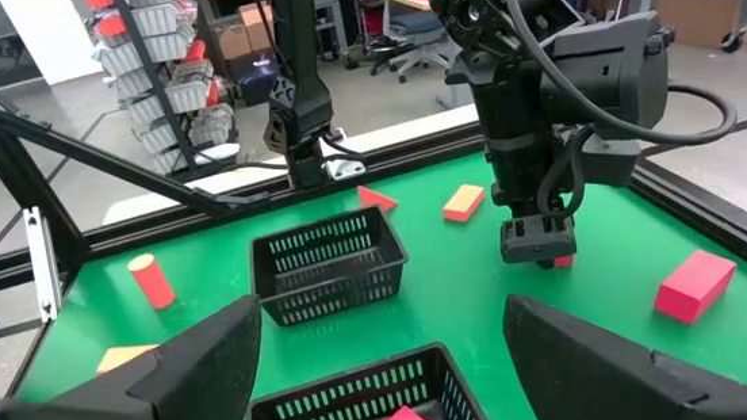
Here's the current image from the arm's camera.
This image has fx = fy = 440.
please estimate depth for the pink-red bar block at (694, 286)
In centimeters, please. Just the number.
34.4

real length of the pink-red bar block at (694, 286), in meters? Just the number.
0.062

